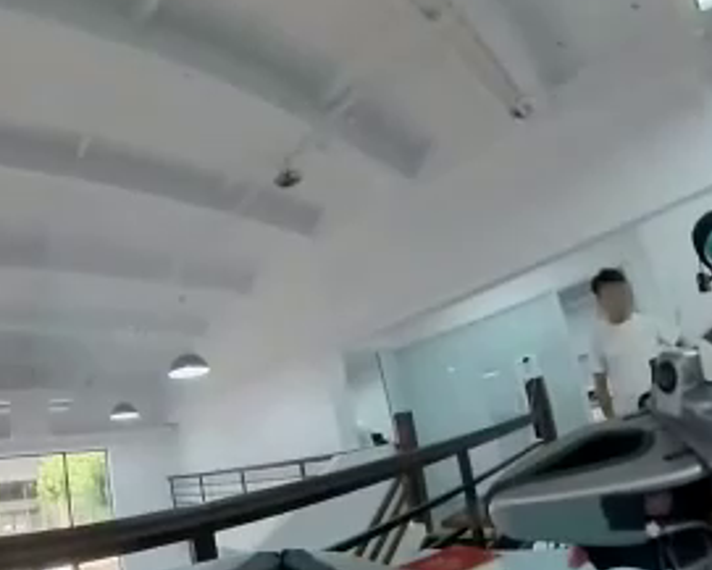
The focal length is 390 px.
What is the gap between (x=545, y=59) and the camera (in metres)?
3.108

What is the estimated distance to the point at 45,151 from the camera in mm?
2750

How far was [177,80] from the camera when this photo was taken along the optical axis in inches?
108.49

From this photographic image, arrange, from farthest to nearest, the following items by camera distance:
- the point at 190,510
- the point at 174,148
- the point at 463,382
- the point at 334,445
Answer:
the point at 463,382 > the point at 334,445 > the point at 174,148 > the point at 190,510

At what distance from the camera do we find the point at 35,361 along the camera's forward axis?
4.588m

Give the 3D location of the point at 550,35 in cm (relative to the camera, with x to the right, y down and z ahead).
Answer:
(155.1, -198.0, 289.6)

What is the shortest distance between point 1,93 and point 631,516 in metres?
3.676

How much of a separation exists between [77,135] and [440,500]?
12.155 ft

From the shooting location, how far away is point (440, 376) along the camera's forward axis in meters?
5.760

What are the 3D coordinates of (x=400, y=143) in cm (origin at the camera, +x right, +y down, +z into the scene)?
(47.5, -146.3, 414.4)

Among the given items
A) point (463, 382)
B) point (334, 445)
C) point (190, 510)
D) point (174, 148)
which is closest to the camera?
point (190, 510)

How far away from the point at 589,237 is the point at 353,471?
10.091ft

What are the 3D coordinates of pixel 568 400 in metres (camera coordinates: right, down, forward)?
(2.691, 1.335, 4.638)

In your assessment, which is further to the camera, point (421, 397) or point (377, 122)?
point (421, 397)

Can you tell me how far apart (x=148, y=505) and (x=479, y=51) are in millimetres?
6832

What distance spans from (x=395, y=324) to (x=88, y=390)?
4.785 meters

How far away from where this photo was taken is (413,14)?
2.530 m

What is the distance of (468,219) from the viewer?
400.0 centimetres

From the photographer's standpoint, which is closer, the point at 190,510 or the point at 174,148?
the point at 190,510

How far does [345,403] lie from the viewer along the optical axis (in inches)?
194.11

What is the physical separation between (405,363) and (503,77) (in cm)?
420.2

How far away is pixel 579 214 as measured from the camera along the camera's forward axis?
11.102 feet
